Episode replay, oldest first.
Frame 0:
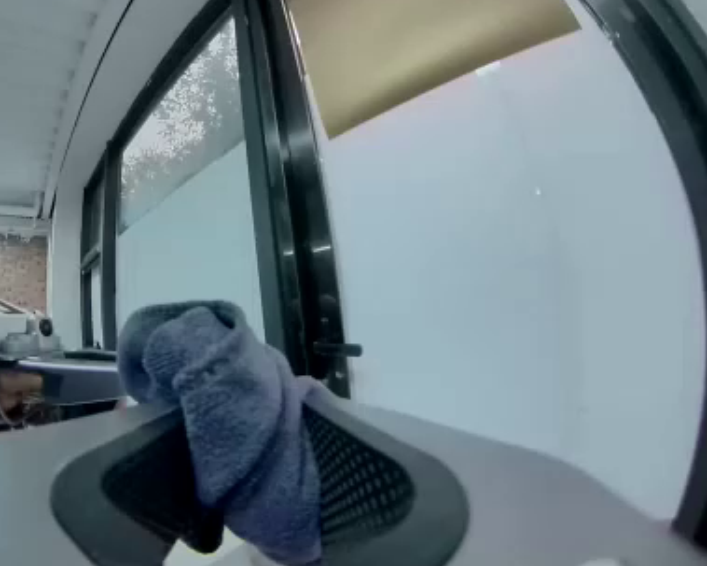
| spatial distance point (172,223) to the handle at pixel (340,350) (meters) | 0.96 |
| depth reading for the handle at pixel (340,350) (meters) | 0.56 |
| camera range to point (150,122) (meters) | 1.18 |
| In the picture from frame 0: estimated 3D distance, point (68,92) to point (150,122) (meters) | 0.71 |
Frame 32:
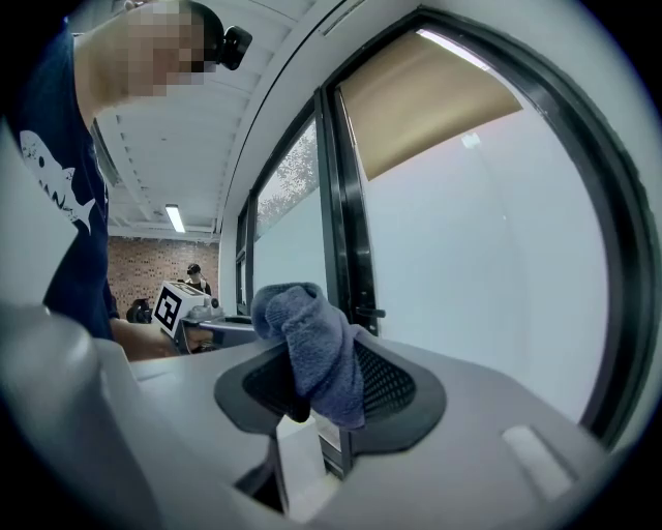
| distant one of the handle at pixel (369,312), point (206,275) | point (206,275) |
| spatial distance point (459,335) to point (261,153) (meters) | 2.05 |
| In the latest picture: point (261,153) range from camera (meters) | 1.42 |
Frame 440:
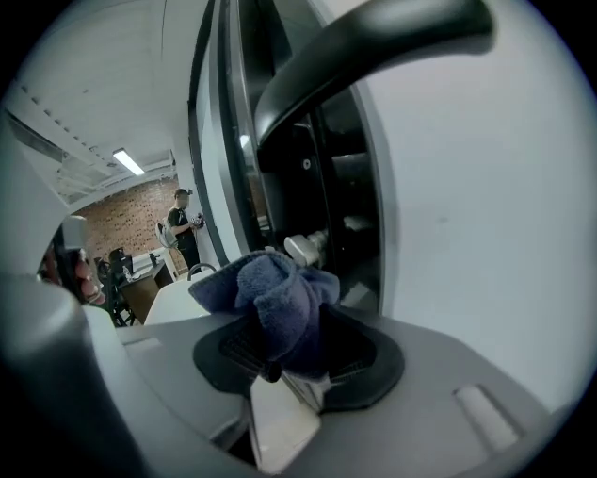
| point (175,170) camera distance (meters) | 2.60 |
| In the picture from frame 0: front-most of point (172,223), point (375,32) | point (375,32) |
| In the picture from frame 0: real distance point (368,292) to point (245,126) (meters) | 0.55 |
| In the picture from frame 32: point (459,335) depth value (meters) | 0.31 |
